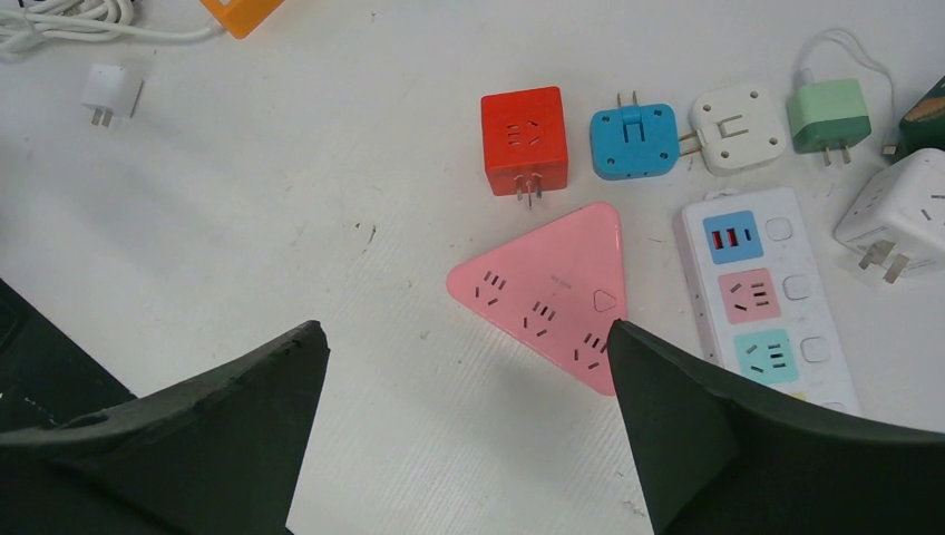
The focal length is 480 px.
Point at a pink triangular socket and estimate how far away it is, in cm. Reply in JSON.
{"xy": [546, 292], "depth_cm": 34.2}
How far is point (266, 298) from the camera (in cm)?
41.9
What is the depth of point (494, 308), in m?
0.352
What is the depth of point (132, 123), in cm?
48.0
